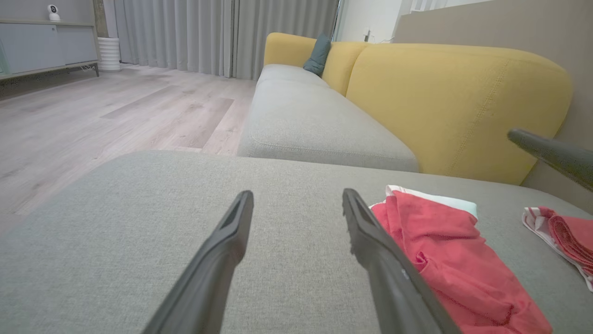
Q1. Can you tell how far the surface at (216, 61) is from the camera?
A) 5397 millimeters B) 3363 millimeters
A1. B)

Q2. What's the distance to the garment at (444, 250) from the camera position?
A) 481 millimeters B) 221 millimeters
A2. B)

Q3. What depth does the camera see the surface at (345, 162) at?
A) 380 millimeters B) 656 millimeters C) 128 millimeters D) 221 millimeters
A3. B)

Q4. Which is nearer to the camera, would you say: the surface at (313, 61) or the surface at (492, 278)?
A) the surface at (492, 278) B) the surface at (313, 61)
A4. A)

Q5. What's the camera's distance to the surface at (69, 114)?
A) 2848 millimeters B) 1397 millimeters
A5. B)

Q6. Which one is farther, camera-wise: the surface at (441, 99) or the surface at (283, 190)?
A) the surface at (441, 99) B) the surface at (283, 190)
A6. A)

